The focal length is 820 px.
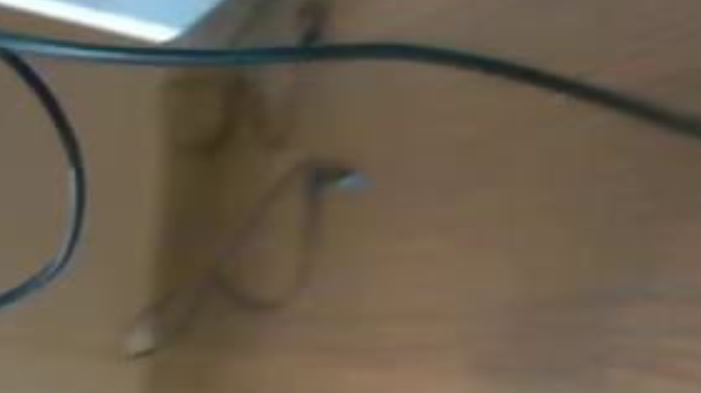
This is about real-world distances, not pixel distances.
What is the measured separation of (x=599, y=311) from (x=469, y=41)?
0.231 m

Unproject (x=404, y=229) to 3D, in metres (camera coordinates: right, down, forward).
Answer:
(0.040, 0.026, 0.635)

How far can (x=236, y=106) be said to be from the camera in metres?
0.932

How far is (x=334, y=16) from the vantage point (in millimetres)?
779

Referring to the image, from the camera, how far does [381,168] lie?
0.674m

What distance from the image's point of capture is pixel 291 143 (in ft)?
2.649

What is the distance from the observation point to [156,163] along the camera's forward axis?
1118 mm

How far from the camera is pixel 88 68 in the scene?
3.590 feet

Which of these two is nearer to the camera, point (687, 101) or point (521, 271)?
point (687, 101)

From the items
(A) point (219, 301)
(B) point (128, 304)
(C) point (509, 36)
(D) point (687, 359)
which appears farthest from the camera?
(B) point (128, 304)

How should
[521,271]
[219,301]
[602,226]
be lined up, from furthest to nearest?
[219,301]
[521,271]
[602,226]

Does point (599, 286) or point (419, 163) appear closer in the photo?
point (599, 286)

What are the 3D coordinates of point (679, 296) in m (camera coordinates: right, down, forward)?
(0.169, 0.053, 0.428)

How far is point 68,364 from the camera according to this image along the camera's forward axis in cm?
102.3

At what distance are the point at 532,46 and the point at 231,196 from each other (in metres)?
0.446

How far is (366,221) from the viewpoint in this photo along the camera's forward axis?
0.679 meters

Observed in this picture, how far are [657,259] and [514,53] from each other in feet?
0.608

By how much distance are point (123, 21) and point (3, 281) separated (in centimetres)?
38.2

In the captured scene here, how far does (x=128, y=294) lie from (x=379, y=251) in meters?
0.535

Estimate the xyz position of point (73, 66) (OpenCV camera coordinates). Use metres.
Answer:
(-0.369, -0.172, 1.084)

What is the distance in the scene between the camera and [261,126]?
0.874 m

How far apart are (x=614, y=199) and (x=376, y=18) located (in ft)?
1.023

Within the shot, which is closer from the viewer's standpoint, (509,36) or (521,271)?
(521,271)
